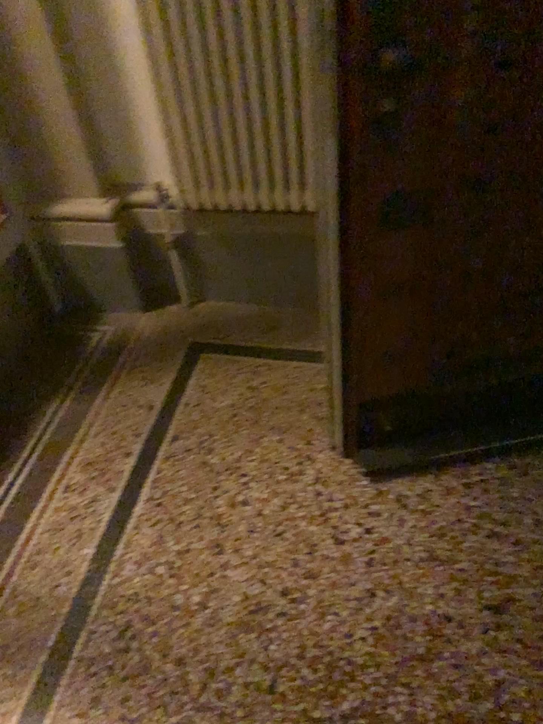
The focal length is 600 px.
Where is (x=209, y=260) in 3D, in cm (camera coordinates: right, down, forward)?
(-21, -33, 208)

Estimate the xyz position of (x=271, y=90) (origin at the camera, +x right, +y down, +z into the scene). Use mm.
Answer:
(3, -699, 1594)

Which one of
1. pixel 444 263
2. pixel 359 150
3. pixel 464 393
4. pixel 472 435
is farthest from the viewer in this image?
pixel 472 435

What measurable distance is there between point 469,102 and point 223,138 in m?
0.87

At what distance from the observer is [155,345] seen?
2080 millimetres

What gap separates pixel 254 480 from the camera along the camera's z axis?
5.37 ft

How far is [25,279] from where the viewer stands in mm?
2062

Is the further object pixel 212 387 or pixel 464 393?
pixel 212 387

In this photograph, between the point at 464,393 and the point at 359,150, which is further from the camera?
the point at 464,393

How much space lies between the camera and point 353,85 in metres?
0.95

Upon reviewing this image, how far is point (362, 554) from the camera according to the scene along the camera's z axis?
1.45 m

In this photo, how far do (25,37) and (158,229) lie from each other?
25.9 inches

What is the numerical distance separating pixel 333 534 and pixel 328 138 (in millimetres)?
945

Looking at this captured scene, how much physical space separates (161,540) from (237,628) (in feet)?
1.00

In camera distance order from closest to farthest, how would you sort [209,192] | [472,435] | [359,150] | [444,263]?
[359,150] → [444,263] → [472,435] → [209,192]

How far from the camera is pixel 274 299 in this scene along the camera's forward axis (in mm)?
2135

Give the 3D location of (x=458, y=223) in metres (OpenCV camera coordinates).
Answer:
(0.36, -0.25, 1.14)

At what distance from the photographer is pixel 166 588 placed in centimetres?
142

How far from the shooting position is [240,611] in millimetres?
1373

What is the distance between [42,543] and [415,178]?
125cm

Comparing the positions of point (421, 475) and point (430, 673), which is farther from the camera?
point (421, 475)

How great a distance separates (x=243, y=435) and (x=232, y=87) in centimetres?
96

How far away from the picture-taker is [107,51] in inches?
66.9
